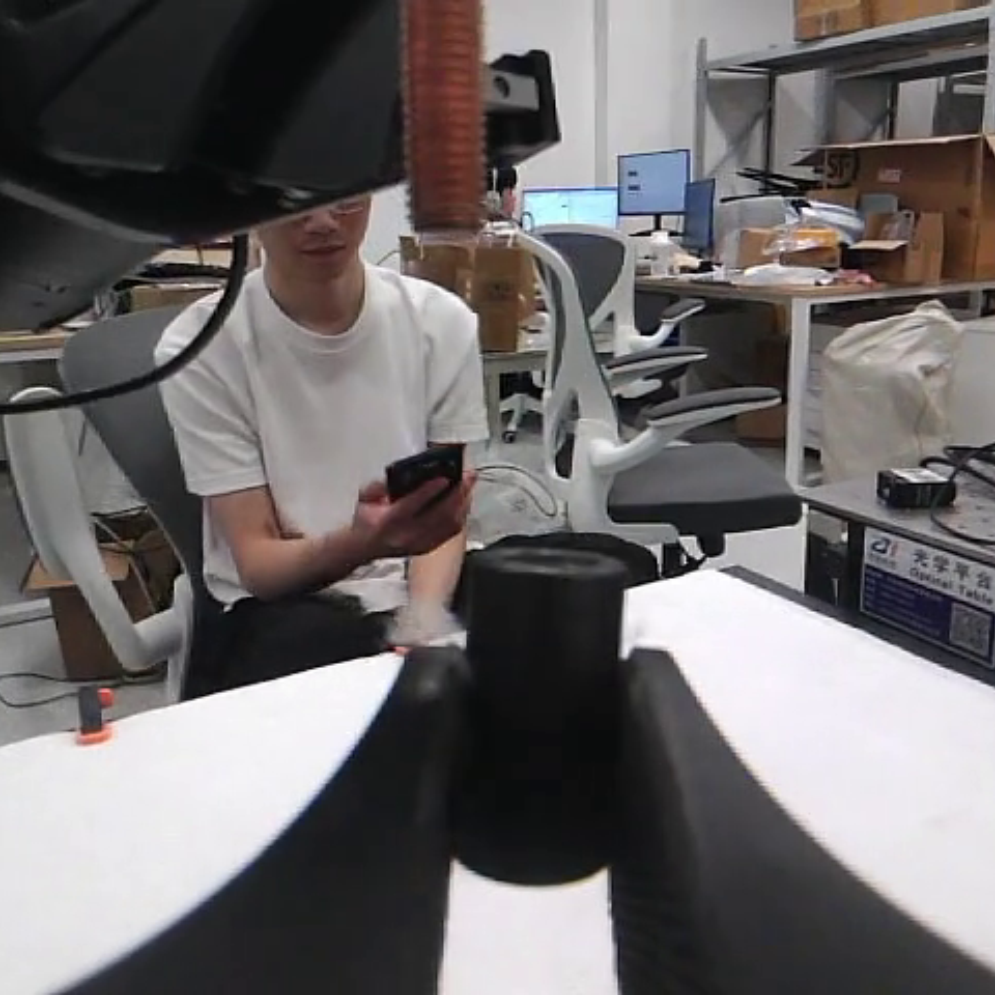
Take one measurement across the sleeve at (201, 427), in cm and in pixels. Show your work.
Physical size ≈ 8.1 cm
Edges: (175, 435), (249, 414)
Size in pixels = √((249 − 175)² + (435 − 414)²) = 77 px
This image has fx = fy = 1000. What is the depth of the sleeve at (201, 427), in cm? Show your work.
Depth = focal length × physical size / size in pixels = 1000 × 8.1 / 77 = 105.2 cm
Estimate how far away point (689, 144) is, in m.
4.97
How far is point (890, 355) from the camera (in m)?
3.09
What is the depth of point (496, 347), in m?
2.36
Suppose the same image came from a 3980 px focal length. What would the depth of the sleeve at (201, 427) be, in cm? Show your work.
Depth = focal length × physical size / size in pixels = 3980 × 8.1 / 77 = 418.7 cm
